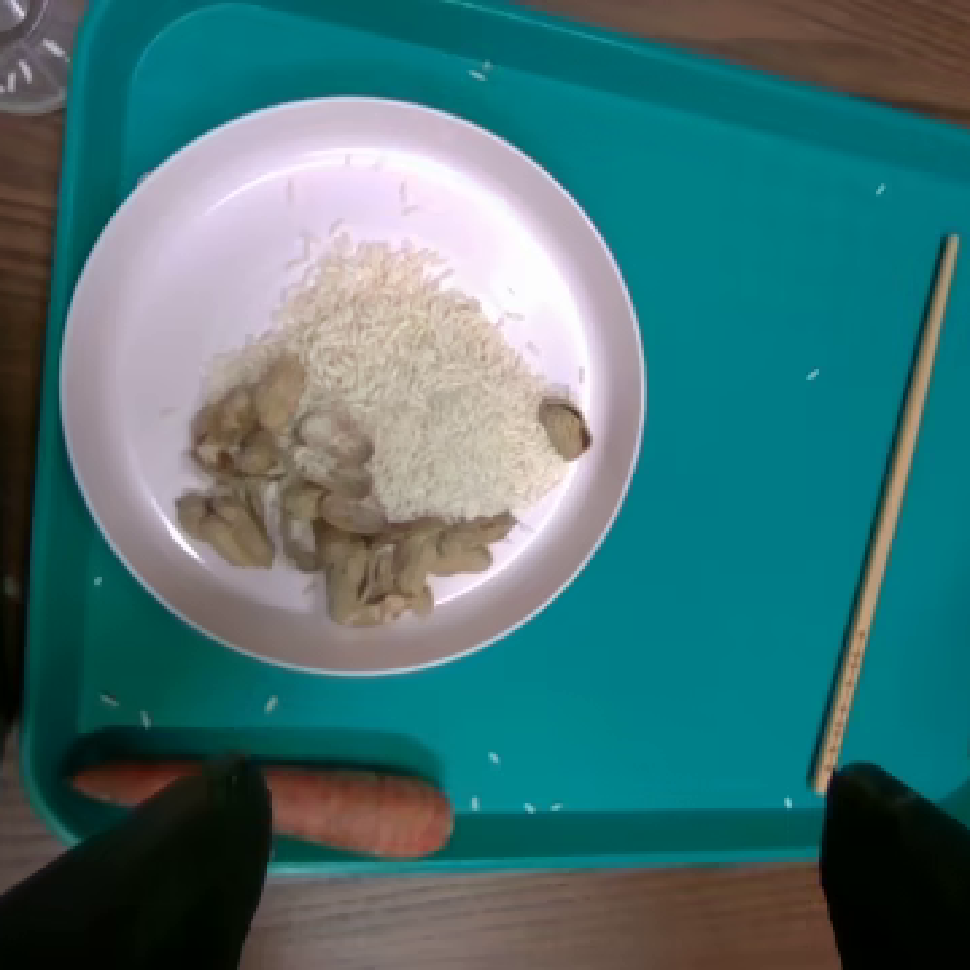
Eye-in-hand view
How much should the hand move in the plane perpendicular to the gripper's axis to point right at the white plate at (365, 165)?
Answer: 0.059 meters to the left and 0.041 meters up.
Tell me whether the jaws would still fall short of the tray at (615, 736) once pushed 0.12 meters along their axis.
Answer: Yes.
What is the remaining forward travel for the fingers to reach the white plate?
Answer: 0.230 meters.
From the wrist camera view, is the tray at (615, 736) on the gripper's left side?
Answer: No.
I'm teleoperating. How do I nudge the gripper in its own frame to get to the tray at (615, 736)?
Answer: 0.027 meters to the right, 0.170 meters down and 0.198 meters forward.
